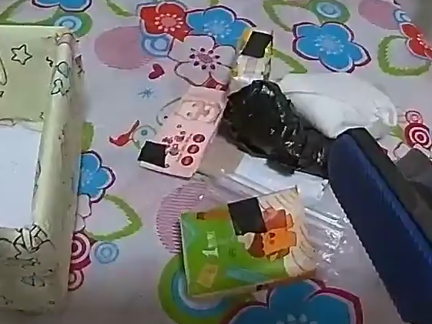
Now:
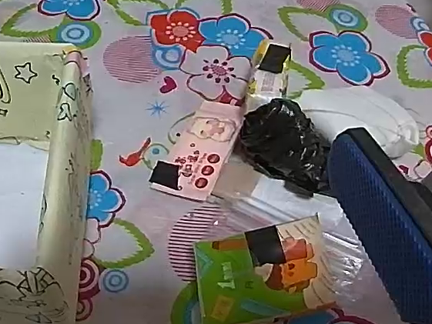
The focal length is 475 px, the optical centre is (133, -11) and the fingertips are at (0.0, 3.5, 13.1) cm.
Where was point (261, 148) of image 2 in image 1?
[243, 127]
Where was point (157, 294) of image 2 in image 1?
[146, 266]
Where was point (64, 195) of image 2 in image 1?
[57, 162]
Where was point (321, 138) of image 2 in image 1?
[302, 118]
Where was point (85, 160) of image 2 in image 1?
[77, 139]
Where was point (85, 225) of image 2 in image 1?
[76, 200]
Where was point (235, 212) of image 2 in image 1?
[219, 187]
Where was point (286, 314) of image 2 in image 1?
[268, 281]
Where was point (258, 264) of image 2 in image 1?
[240, 233]
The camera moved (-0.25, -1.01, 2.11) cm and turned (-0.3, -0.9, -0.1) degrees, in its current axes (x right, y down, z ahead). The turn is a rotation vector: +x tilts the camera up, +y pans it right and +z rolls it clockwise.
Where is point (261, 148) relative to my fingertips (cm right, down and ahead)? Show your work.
In image 1: (243, 127)
Lens distortion: too large to triangulate
Estimated depth ≈ 29.0 cm
Right of the camera ≈ 8.4 cm
Down from the camera ≈ 10.4 cm
Offset = (right, down, depth) - fingertips = (8.4, 10.4, 29.0) - (0.0, 3.5, 13.1) = (8.4, 6.9, 15.9) cm
If I closed now, would that point be between the fingertips? no
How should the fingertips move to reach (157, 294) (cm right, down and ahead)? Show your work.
In image 1: (146, 266)
Lens distortion: too large to triangulate
Estimated depth ≈ 23.3 cm
Right of the camera ≈ 1.4 cm
Down from the camera ≈ 17.6 cm
Offset = (right, down, depth) - fingertips = (1.4, 17.6, 23.3) - (0.0, 3.5, 13.1) = (1.4, 14.1, 10.2) cm
If I closed now, would that point be between the fingertips? no
